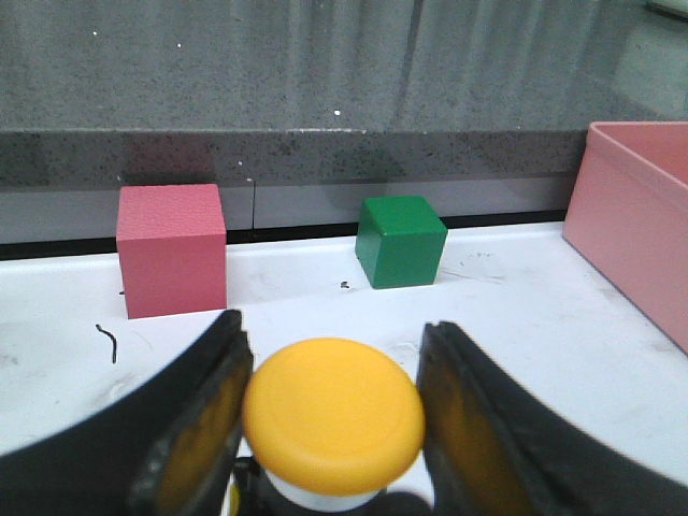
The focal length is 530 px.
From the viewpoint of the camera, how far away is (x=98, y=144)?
332 mm

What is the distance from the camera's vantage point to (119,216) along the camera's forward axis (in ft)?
1.024

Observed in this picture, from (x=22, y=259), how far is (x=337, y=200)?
0.225 meters

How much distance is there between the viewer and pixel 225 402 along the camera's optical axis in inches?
3.77

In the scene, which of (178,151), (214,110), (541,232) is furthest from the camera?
(541,232)

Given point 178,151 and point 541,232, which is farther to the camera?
point 541,232

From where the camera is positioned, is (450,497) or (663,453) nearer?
(450,497)

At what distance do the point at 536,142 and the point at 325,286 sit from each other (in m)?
0.207

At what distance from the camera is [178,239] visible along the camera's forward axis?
0.995ft

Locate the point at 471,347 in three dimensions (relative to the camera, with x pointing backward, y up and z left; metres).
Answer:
(-0.102, -0.022, -0.024)

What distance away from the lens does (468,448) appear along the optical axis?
88mm

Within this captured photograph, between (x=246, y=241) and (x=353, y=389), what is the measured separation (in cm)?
32.0

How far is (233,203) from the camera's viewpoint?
15.31 inches

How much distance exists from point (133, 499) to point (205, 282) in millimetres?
274

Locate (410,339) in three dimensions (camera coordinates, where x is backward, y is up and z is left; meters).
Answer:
(-0.341, -0.068, -0.042)

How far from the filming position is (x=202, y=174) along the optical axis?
0.363m

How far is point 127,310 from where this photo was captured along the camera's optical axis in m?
0.332

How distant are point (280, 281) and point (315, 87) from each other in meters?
0.171

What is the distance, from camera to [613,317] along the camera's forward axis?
383mm

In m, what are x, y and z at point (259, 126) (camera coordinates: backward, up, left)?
(-0.362, 0.074, 0.058)

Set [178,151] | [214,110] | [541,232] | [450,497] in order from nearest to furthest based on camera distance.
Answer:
1. [450,497]
2. [178,151]
3. [214,110]
4. [541,232]

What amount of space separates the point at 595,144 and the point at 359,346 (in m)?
0.363

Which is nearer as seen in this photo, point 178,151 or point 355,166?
point 178,151
